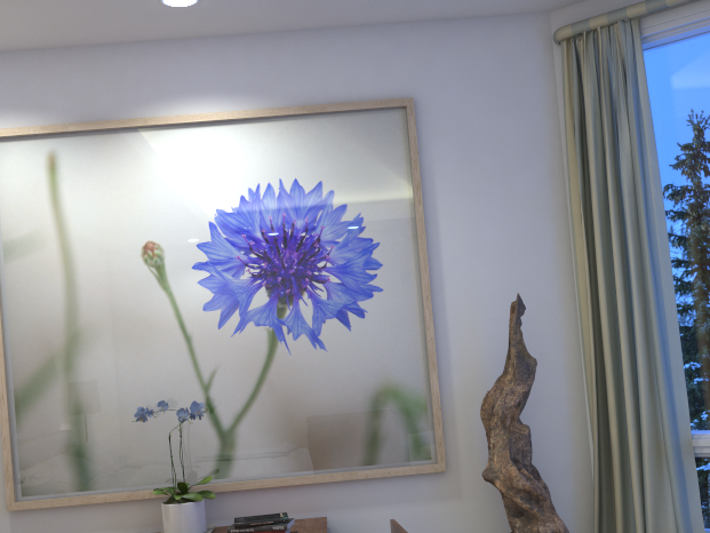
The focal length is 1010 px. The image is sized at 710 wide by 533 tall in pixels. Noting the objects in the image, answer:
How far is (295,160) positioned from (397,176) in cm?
40

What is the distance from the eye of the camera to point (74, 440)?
3.86 meters

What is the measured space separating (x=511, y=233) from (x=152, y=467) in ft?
5.46

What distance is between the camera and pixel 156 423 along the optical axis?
152 inches

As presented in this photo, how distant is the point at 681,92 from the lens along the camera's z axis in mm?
3786

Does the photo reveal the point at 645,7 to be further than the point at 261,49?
No

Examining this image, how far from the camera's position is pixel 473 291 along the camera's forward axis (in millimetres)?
3968

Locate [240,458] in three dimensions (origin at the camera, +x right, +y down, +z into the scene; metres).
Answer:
(-0.44, 0.74, 3.87)

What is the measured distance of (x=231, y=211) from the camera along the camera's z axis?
3.96 m

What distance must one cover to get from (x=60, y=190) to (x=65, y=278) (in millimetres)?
342

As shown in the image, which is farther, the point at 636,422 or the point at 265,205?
the point at 265,205

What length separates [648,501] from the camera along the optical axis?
3.66 metres

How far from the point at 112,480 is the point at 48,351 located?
0.55m

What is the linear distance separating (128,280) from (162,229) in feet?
0.78

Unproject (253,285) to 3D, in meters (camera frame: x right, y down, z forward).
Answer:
(-0.39, 0.07, 3.93)

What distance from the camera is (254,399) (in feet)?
12.8

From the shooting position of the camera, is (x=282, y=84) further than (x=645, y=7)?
Yes

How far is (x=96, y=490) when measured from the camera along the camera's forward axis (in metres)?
3.84

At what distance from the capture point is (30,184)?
3939 mm

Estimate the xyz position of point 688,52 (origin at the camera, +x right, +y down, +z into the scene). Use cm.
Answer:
(123, -79, 377)

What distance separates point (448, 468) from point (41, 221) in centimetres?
184
